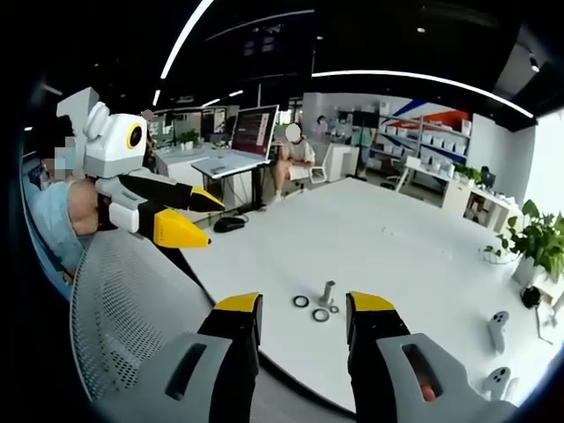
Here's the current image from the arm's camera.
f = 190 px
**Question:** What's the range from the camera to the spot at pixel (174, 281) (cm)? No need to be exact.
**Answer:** About 34cm

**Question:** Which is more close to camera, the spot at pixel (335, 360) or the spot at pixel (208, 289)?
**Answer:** The spot at pixel (335, 360)

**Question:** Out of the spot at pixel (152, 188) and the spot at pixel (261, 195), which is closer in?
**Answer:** The spot at pixel (152, 188)

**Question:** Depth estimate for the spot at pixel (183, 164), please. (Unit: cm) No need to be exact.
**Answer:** About 175cm

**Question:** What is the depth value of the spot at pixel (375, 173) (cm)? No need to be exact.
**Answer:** About 467cm

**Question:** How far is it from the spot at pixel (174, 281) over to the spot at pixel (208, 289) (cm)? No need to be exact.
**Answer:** About 8cm

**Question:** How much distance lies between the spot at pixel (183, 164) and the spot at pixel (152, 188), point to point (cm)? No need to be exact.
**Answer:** About 197cm

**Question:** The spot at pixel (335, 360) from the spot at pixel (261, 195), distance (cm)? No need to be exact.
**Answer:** About 92cm

